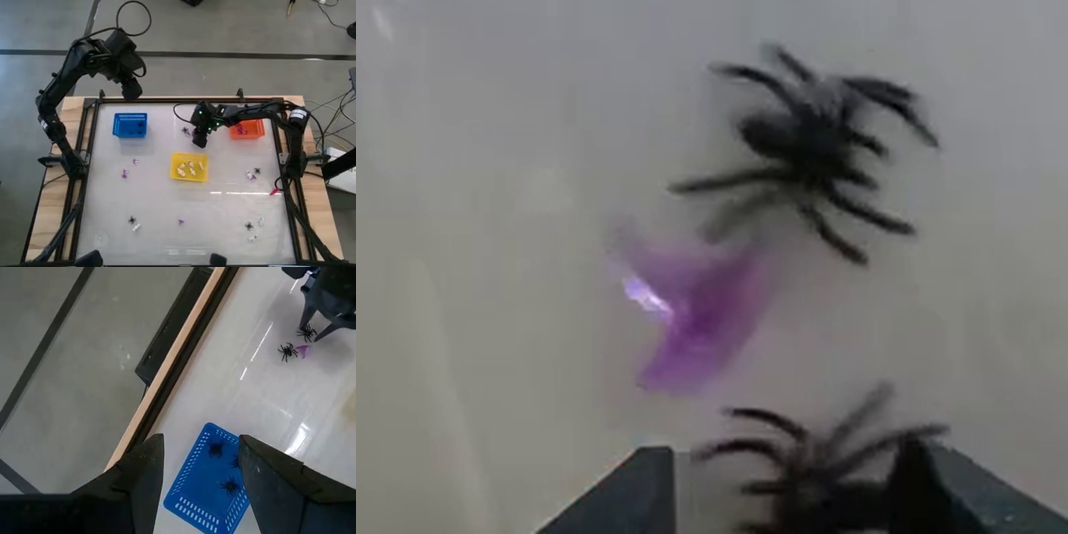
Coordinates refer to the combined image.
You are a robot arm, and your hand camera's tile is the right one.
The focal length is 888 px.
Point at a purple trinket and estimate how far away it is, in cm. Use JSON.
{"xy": [688, 309], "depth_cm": 11.8}
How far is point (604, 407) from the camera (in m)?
0.116
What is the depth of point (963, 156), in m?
0.119
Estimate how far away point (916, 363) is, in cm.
11.4
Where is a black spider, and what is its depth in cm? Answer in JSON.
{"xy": [800, 513], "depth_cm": 11.2}
